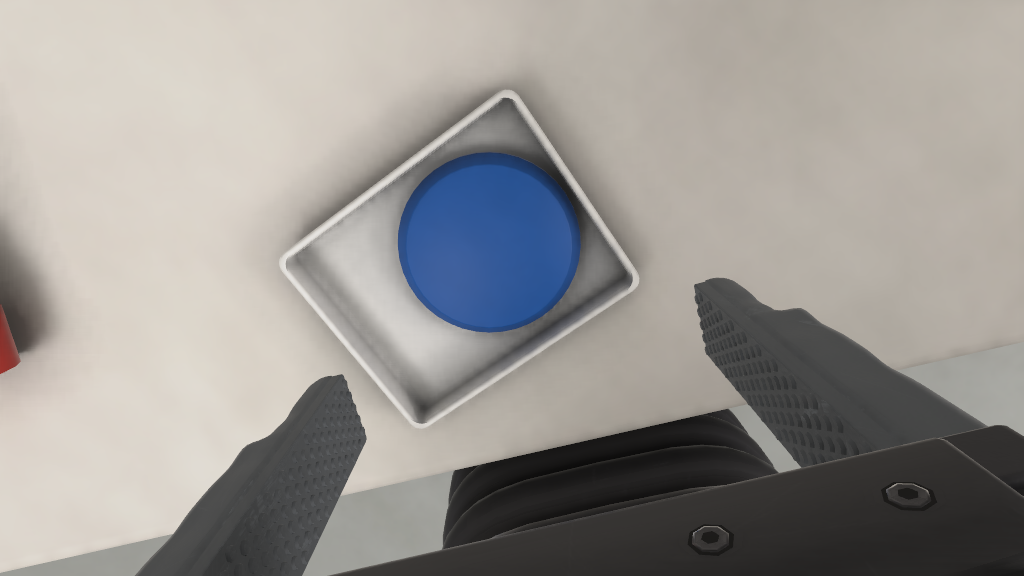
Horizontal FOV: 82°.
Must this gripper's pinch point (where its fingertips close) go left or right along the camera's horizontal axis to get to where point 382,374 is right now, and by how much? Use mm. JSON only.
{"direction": "left", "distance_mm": 80}

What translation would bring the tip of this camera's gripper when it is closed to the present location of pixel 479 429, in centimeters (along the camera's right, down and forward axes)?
(-2.5, 6.7, 19.7)

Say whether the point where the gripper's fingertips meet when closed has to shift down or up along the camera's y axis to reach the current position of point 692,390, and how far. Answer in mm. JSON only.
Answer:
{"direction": "down", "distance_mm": 41}

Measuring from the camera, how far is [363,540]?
1.396 metres

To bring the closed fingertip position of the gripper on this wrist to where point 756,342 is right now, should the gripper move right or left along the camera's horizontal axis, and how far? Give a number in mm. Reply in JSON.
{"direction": "right", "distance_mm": 50}

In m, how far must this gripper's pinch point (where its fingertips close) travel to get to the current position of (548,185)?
0.159

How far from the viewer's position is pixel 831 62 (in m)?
0.325

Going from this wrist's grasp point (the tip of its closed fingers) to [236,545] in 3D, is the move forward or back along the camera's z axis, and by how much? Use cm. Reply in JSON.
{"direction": "back", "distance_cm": 7.1}

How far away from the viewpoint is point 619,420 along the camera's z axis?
0.381 m

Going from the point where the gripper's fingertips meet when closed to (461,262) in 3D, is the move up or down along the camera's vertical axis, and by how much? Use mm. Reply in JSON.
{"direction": "up", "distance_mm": 38}

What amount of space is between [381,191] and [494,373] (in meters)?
0.123

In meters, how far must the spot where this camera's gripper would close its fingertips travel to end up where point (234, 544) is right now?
0.095

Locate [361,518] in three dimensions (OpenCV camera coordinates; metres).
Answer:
(-0.351, 0.538, 1.380)

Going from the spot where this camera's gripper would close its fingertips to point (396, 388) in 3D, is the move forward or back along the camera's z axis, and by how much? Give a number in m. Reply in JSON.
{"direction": "forward", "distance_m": 0.171}

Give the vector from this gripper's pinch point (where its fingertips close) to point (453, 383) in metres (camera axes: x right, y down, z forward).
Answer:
(-0.040, 0.036, 0.184)

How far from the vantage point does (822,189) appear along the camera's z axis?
0.344 metres

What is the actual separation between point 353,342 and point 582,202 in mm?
153

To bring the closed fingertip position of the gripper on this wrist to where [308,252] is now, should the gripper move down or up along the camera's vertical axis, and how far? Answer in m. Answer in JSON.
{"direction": "up", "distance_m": 0.044}

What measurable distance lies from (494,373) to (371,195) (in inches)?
4.83

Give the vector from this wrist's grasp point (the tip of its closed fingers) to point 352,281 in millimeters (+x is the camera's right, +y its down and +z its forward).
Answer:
(-98, -28, 166)
